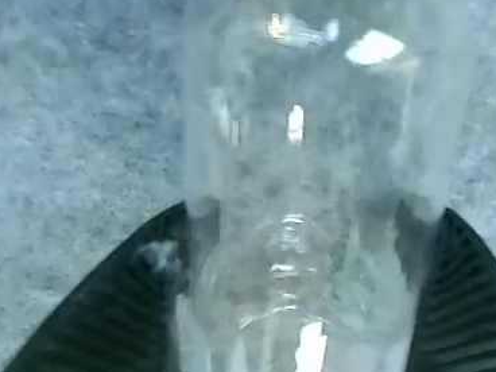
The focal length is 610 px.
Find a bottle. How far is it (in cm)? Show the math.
Location: (329, 49)
Opposite edges: (185, 100), (464, 100)
Apparent span = 464 - 185 = 279 px
True span ≈ 5.2 cm
Distance from the camera = focal length · true span / apparent span = 610 · 5.2 / 279 = 11.4 cm
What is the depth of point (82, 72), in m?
0.11
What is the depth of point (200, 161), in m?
0.12
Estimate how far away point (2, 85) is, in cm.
11.7
